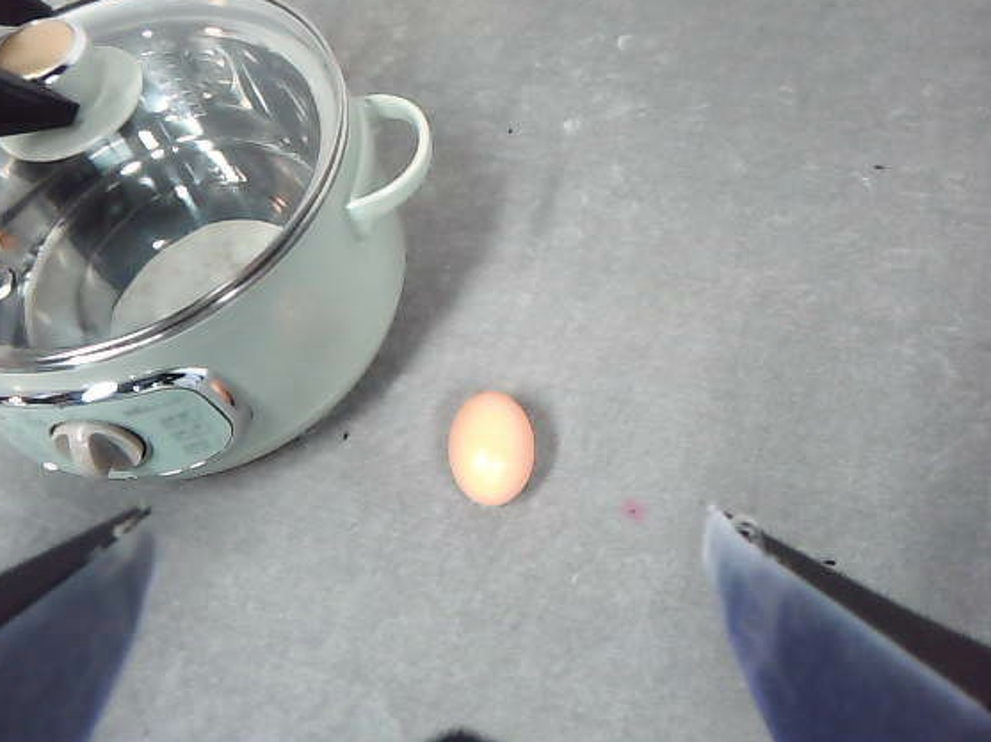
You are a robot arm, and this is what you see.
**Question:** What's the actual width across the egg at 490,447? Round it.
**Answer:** Somewhere near 4 cm.

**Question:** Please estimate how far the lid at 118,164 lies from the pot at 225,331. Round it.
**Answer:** Estimated: 18 cm.

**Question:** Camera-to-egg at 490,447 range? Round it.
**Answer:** I'd estimate 38 cm.

